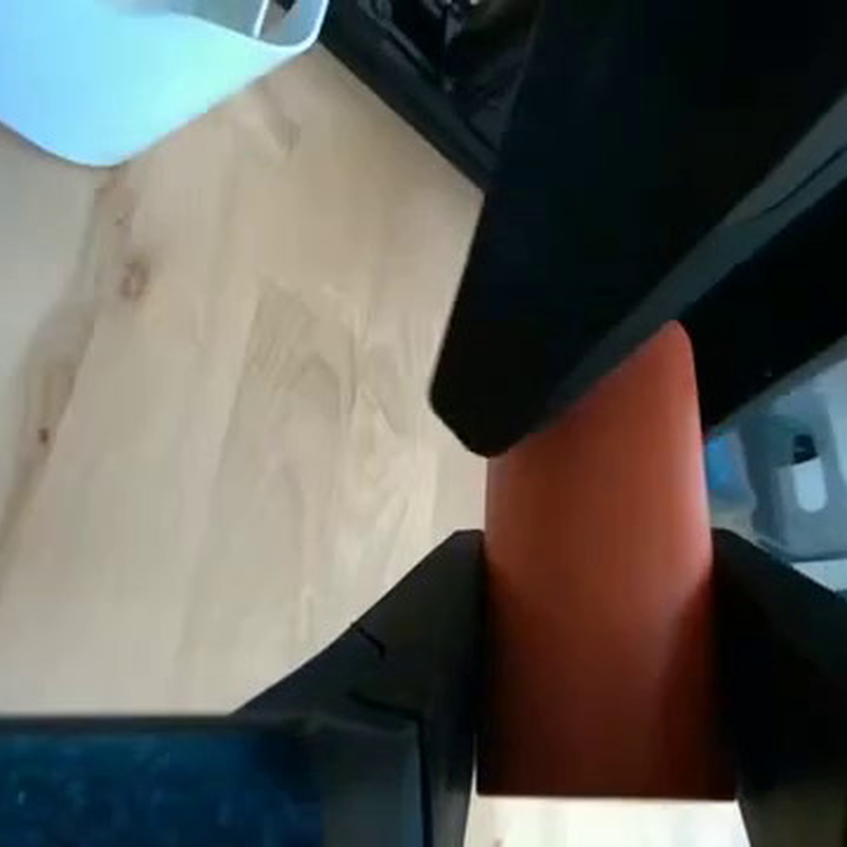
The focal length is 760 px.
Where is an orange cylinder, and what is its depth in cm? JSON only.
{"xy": [598, 716], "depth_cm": 7.8}
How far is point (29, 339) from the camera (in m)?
0.194
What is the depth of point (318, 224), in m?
0.290
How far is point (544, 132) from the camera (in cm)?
7.8
